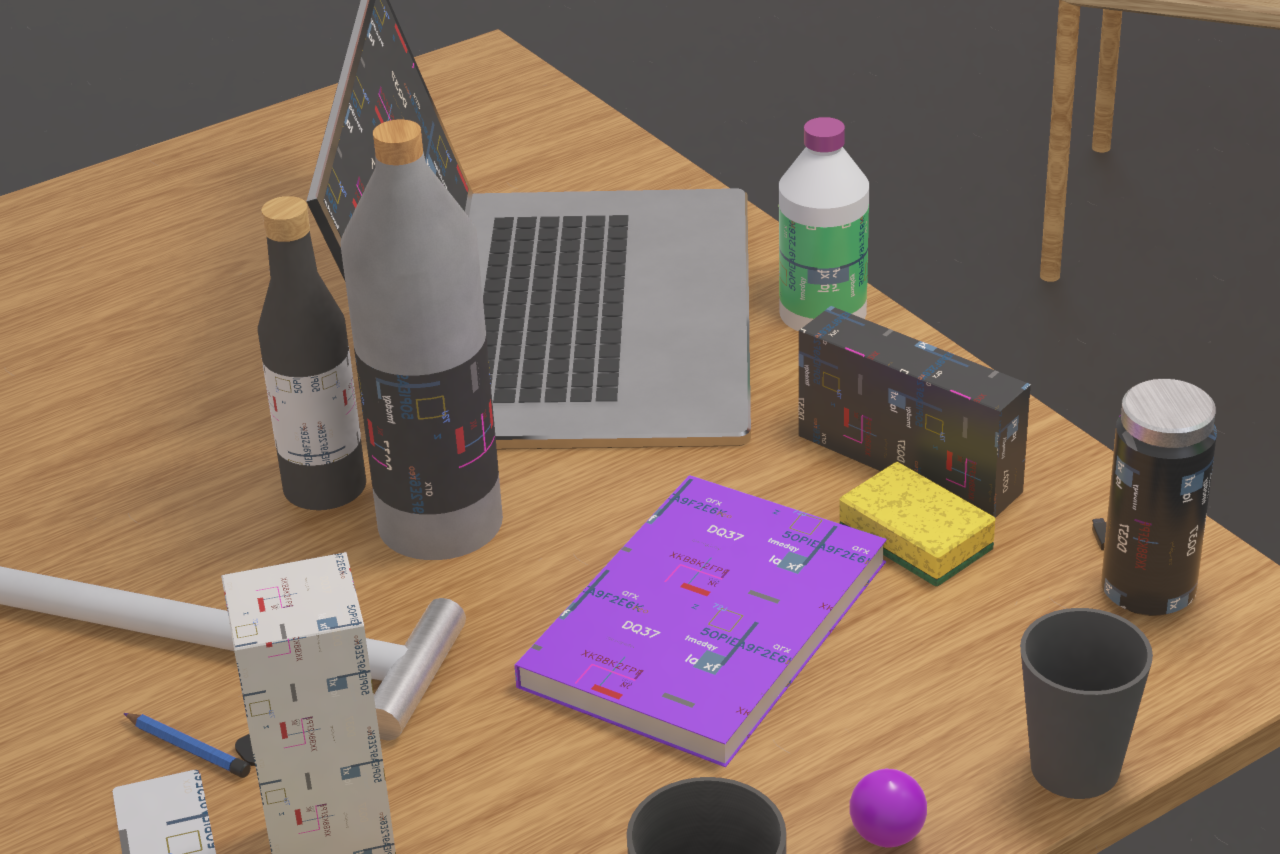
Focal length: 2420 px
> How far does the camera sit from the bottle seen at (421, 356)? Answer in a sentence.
The range from the camera to the bottle seen at (421, 356) is 5 feet.
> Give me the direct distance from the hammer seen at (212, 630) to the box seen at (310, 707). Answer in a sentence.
The straight-line distance between the hammer seen at (212, 630) and the box seen at (310, 707) is 1 foot.
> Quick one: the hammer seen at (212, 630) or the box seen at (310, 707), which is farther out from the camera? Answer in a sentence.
In this photo, of the box seen at (310, 707) and the hammer seen at (212, 630), the more distant one is the hammer.
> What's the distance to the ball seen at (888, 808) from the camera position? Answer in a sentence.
The camera is separated from the ball seen at (888, 808) by 5 feet.
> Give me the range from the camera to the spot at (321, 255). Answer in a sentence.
Seen from the camera, the spot at (321, 255) lies at a depth of 7 feet.
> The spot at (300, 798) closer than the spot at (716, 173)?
Yes.
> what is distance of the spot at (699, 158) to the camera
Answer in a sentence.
From the lens, the spot at (699, 158) is about 12 feet away.
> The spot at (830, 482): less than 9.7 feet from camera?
Yes.
